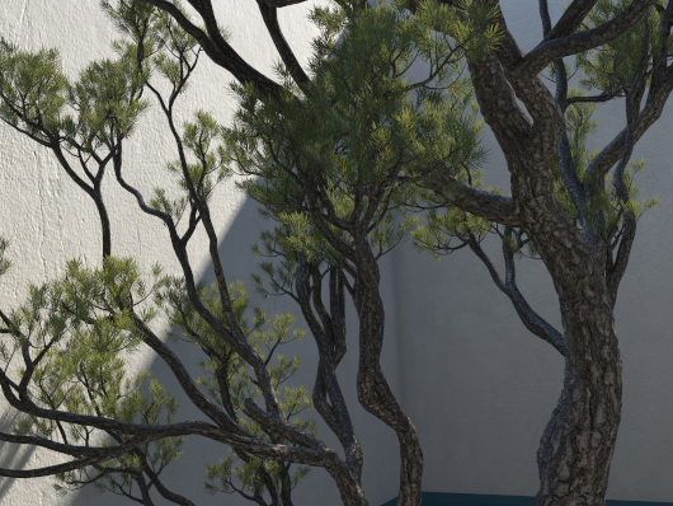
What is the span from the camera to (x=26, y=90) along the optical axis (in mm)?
2425

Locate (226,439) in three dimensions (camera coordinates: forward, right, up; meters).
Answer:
(2.71, -0.27, -0.45)

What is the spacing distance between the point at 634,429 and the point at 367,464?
1293mm

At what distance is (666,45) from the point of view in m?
2.97

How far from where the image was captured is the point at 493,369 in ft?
19.0

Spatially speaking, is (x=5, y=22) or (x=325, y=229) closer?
(x=325, y=229)

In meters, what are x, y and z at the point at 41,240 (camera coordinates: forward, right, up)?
(3.54, -0.94, 0.04)

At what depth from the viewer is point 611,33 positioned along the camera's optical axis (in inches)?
75.0

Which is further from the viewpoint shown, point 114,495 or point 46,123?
point 114,495

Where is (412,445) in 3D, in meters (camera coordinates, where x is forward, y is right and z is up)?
(2.72, 0.18, -0.46)

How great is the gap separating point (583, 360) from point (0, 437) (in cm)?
137

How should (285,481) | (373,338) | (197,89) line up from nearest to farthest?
(373,338) → (285,481) → (197,89)

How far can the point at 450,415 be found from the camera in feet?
19.4

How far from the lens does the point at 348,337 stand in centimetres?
549

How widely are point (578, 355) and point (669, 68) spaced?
82 cm

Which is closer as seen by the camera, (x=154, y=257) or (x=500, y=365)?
(x=154, y=257)

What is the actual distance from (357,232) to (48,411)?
91 centimetres

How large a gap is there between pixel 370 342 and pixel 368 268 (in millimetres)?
191

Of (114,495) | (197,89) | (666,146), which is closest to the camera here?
(114,495)

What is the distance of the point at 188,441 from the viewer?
420 cm

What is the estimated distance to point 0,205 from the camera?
133 inches

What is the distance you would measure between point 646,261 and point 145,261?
259 cm

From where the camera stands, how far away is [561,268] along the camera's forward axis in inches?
106
